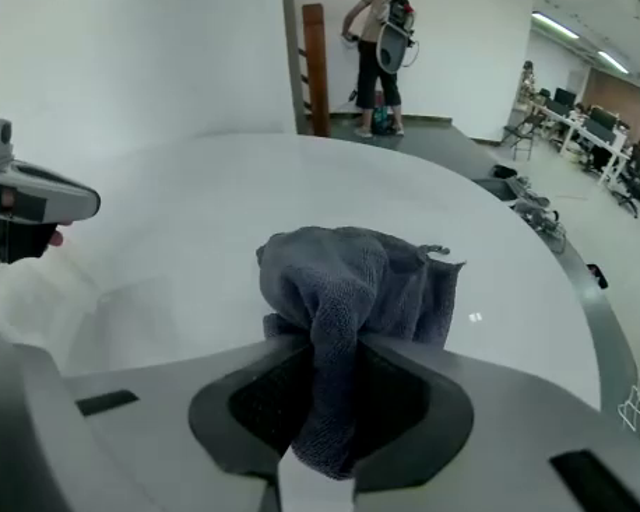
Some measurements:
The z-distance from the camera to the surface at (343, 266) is 0.105 m.
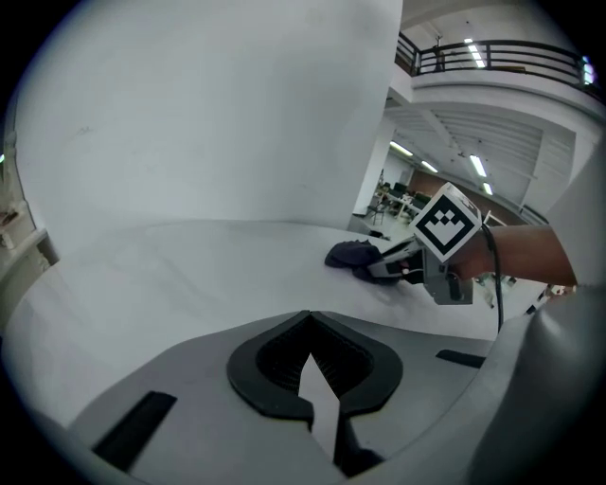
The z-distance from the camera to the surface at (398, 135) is 3.255 m.
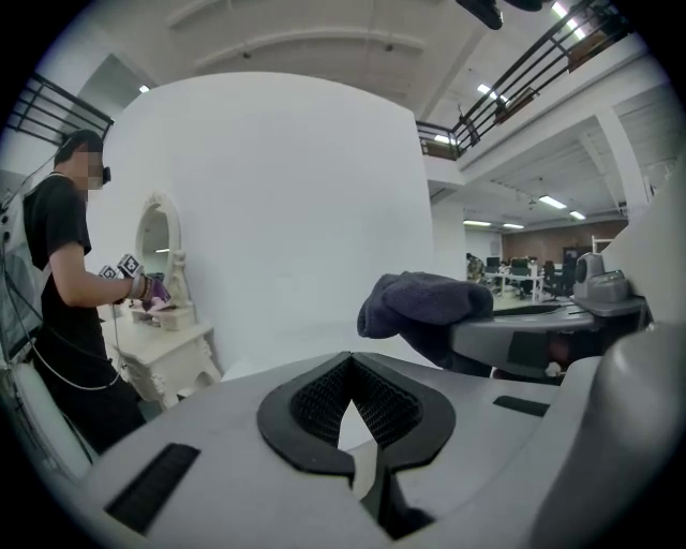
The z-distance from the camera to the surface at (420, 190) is 0.778 m.
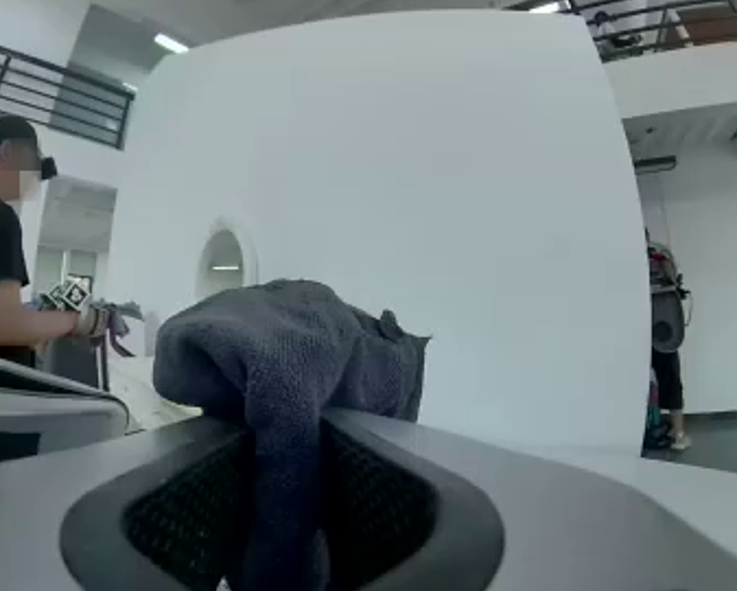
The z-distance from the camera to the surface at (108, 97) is 2.730 m.
